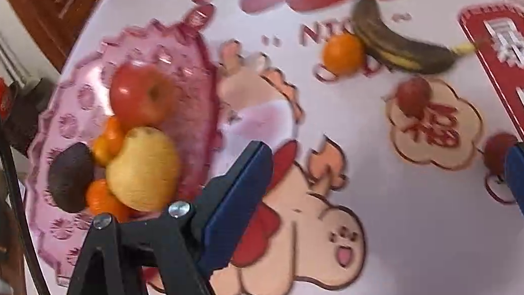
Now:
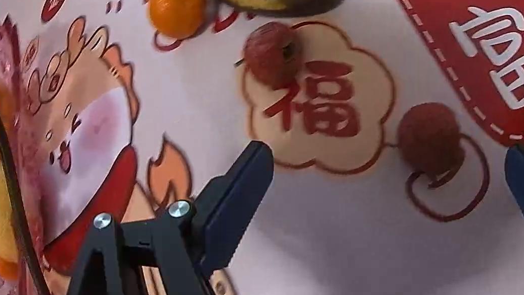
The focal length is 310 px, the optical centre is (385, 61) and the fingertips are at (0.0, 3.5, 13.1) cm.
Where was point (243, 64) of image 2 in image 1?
[391, 100]
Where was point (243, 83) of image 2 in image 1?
[388, 111]
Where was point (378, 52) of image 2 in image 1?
[472, 102]
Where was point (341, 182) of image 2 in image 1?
[446, 174]
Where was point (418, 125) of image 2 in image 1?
[495, 146]
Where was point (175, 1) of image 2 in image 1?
[347, 53]
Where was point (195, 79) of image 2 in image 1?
[352, 104]
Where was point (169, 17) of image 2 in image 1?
[342, 63]
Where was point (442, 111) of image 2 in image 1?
[510, 139]
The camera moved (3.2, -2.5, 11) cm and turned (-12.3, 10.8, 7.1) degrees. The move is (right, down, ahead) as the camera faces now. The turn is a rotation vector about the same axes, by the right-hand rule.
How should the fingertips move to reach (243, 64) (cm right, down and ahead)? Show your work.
Match in image 1: (391, 100)
Lens distortion: too large to triangulate
Depth by eye ~ 16.4 cm
Right of the camera ~ -8.1 cm
Down from the camera ~ 0.1 cm
From the fingertips = (right, down, depth) - fingertips = (-8.1, 0.1, 16.4) - (0.0, 3.5, 13.1) = (-8.1, -3.4, 3.3) cm
Would the fingertips close on that exact spot? no
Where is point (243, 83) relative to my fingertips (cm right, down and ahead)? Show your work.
Match in image 1: (388, 111)
Lens distortion: too large to triangulate
Depth by eye ~ 15.9 cm
Right of the camera ~ -7.9 cm
Down from the camera ~ 1.2 cm
From the fingertips = (right, down, depth) - fingertips = (-7.9, 1.2, 15.9) - (0.0, 3.5, 13.1) = (-7.9, -2.3, 2.8) cm
Would the fingertips close on that exact spot? no
